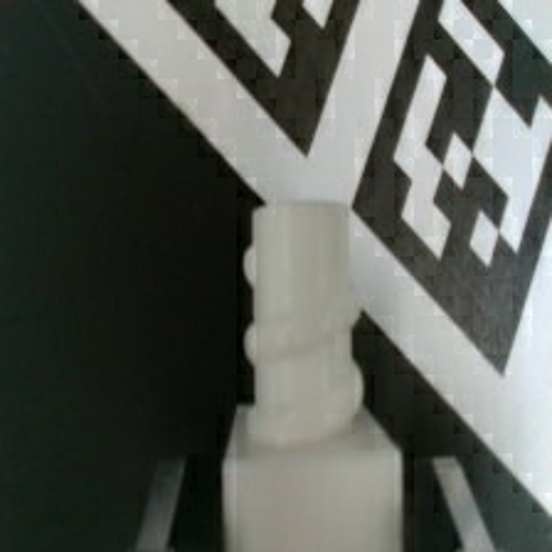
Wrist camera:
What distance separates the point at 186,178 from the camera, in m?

0.094

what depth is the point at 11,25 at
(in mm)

90

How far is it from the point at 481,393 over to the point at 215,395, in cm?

6.8

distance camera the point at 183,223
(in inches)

3.7

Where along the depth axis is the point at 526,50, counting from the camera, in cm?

10.4

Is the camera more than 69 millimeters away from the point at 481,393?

yes

